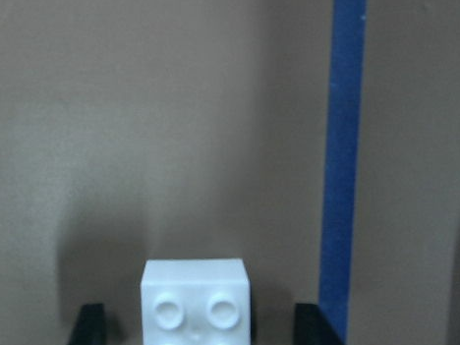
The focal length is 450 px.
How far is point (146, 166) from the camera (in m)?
0.157
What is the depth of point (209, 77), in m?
0.152
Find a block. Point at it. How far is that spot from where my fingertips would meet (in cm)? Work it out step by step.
Where the fingertips would meet: at (202, 320), depth ≈ 16.0 cm
Block: at (195, 300), depth ≈ 13.8 cm
Forward = object depth - fingertip depth = 13.8 - 16.0 = -2.2 cm
Right of the fingertips ≈ -0.4 cm
Down from the fingertips ≈ -1.4 cm
Straight-line distance = sqrt(forward^2 + right^2 + down^2) = sqrt((-2.2)^2 + (-0.4)^2 + (-1.4)^2) = 2.6 cm
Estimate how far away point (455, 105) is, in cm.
15.0
